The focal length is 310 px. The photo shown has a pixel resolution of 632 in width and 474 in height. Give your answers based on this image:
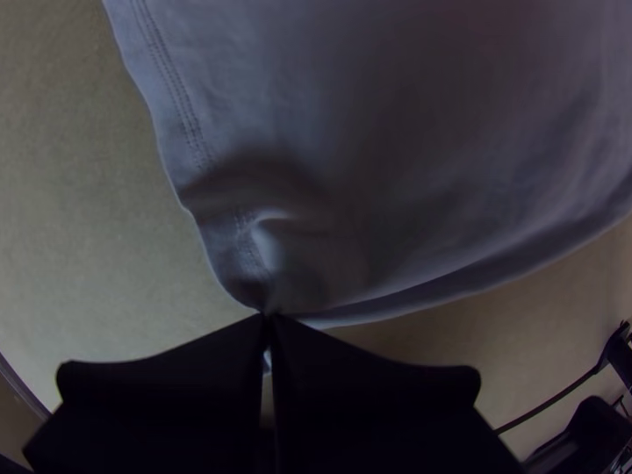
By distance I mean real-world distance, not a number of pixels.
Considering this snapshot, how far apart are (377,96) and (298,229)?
2.41 inches

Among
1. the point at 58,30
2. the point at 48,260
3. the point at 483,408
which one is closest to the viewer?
the point at 58,30

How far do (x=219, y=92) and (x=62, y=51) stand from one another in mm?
94

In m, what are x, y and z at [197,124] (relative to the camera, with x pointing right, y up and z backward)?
(-0.044, 0.044, -0.105)

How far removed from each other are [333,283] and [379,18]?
11.1cm

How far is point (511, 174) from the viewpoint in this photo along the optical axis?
0.380 ft

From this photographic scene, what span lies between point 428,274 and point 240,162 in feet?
0.314

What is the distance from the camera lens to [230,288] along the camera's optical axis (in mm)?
125

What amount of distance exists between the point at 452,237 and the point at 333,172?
0.060m

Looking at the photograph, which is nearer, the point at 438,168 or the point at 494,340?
the point at 438,168

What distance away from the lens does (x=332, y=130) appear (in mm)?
110

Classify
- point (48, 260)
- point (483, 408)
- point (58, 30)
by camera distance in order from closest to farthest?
point (58, 30) → point (48, 260) → point (483, 408)

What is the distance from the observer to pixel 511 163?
0.114 meters

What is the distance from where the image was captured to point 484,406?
0.177 m

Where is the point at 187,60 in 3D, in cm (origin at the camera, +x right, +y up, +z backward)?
(-4.7, 6.9, -9.5)

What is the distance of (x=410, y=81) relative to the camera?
103 mm

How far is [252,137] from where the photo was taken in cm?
11.0

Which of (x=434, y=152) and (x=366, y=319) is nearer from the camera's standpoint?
(x=434, y=152)

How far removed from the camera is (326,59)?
10.0 centimetres

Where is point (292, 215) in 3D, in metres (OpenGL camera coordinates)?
(-0.009, 0.008, -0.120)

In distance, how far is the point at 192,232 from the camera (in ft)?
0.411

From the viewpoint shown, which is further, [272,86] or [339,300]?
[339,300]

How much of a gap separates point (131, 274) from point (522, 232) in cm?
19.9
